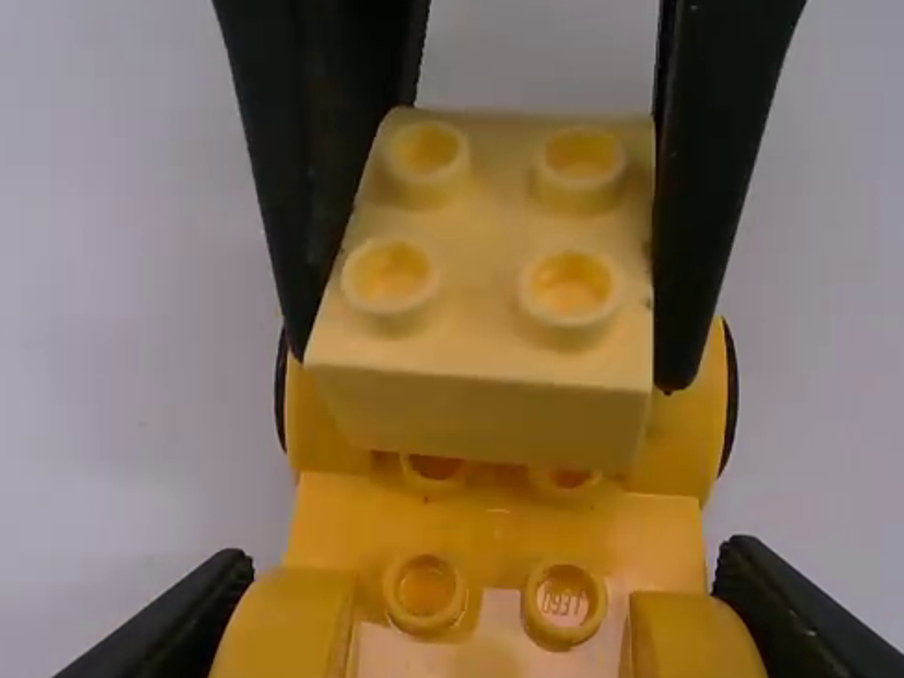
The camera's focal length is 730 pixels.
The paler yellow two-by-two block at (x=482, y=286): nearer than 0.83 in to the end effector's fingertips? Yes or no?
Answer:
no
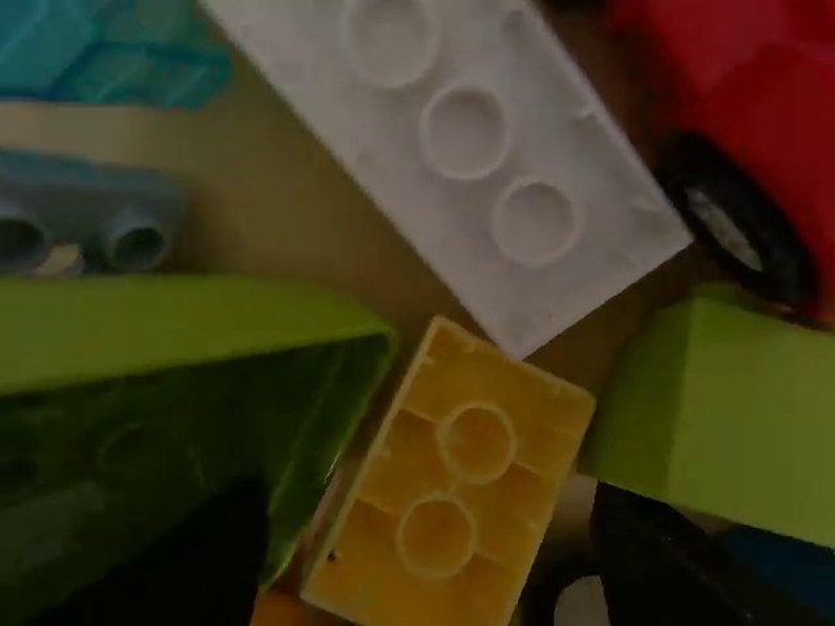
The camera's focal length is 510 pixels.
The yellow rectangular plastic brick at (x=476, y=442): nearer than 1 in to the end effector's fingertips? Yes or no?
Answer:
yes
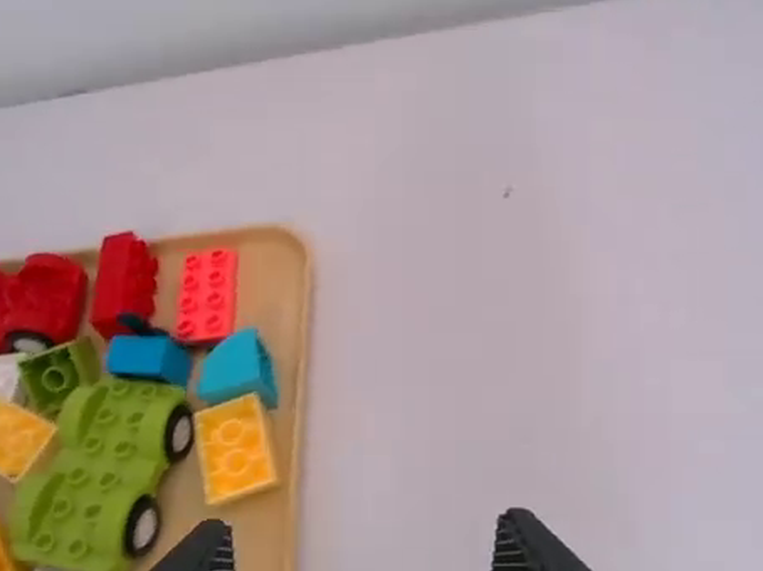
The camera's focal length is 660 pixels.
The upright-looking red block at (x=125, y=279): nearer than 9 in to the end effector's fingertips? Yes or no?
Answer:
no
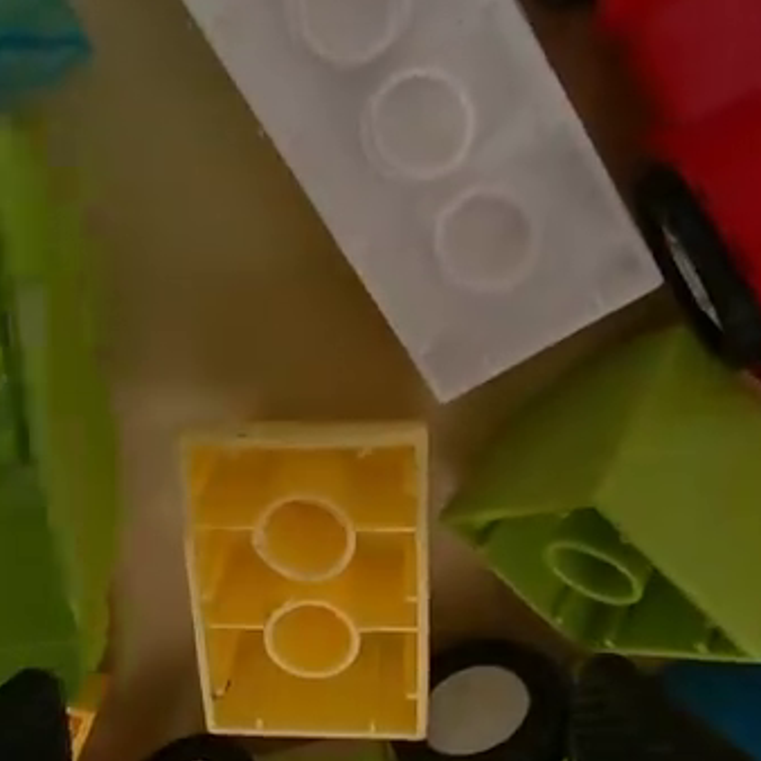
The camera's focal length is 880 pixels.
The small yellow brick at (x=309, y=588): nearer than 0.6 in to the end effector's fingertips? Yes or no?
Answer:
no
